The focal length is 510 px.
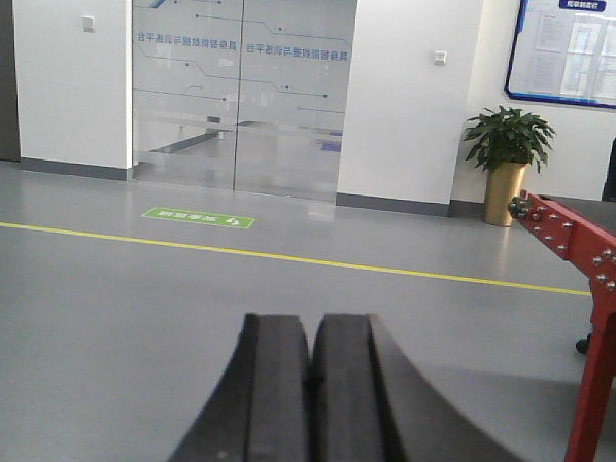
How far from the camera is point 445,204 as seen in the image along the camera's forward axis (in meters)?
4.12

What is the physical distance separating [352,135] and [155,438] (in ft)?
10.06

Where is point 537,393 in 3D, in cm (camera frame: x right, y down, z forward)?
(79.7, 56.6, 180.0)

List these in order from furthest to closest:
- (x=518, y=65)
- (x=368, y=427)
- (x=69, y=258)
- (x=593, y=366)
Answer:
(x=518, y=65), (x=69, y=258), (x=593, y=366), (x=368, y=427)

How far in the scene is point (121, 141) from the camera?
167.24 inches

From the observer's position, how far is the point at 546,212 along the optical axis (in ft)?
4.16

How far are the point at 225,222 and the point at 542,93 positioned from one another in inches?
107.49

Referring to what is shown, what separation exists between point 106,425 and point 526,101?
386.6 cm

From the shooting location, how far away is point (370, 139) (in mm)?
4058

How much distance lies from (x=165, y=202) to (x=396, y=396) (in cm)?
386.8

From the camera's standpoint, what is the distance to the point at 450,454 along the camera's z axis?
7.5cm

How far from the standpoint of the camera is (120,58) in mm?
4069

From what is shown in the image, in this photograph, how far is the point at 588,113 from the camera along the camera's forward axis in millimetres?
4057

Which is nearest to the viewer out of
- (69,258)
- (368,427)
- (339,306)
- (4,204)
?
(368,427)

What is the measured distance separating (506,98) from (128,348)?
352.6 centimetres

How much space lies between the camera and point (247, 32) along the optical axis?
13.050ft

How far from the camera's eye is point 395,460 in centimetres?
7.8

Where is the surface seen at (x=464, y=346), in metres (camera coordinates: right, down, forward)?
(0.629, 0.465, 2.073)

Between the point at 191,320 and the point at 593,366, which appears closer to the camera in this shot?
the point at 593,366

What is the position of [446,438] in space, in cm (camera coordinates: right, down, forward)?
(2.1, 3.1, 7.8)

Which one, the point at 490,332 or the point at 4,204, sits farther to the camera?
the point at 4,204

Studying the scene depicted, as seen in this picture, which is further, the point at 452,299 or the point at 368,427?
the point at 452,299

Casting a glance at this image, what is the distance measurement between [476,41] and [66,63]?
323.6cm
